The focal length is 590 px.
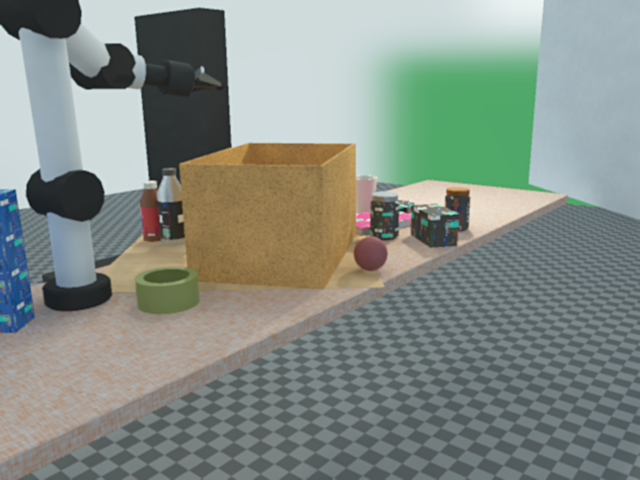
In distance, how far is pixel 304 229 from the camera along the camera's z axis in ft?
3.377

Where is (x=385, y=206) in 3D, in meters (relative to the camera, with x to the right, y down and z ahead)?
(0.149, -0.076, 1.342)

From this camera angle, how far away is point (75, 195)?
929 mm

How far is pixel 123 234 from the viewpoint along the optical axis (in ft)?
14.310

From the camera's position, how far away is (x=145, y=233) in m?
1.380

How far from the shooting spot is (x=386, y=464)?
5.601 ft

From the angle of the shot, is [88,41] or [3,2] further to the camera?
[88,41]

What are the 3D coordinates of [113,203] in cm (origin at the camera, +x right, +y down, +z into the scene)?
(-193.1, -34.1, 550.2)

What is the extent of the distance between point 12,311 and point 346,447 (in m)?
1.183

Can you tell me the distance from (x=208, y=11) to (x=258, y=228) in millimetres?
1525

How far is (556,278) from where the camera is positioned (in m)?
3.274

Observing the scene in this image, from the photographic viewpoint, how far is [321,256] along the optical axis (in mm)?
1036

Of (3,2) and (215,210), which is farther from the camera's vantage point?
(215,210)

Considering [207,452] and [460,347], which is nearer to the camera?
[207,452]

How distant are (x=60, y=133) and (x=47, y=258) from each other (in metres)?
3.186

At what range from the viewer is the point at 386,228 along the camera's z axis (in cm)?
135.5

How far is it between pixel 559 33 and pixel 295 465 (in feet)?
16.954
